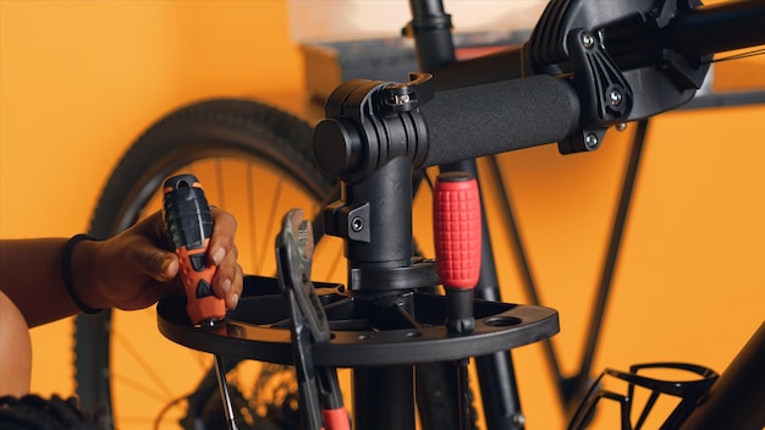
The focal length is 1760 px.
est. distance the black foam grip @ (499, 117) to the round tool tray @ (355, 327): 0.22 m
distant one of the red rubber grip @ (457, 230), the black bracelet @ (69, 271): the black bracelet
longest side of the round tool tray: 0.28 m
